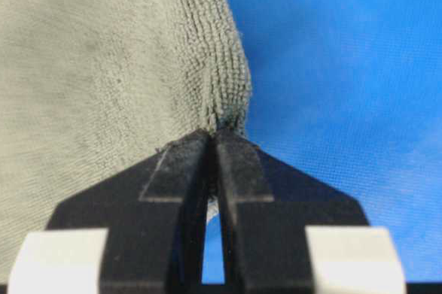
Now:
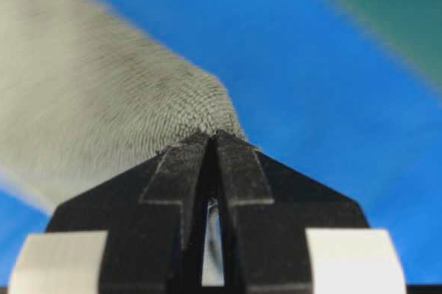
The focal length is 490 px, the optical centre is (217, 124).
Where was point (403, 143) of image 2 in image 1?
out of view
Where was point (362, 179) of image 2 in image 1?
out of view
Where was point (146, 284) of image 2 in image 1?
on the gripper
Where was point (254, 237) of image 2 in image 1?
on the gripper
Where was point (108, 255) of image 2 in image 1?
on the gripper
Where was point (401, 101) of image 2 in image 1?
out of view
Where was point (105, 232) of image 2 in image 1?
on the gripper
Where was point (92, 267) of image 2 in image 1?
on the gripper
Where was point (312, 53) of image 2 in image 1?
out of view
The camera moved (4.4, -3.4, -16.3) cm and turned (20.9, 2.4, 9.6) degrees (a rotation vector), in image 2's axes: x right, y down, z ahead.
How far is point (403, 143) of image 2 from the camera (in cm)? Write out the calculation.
Same point in image 1: out of view, so can't triangulate
Depth ≈ 39.0 cm
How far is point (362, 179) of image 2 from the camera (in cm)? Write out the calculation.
Same point in image 1: out of view, so can't triangulate
Depth ≈ 38.0 cm
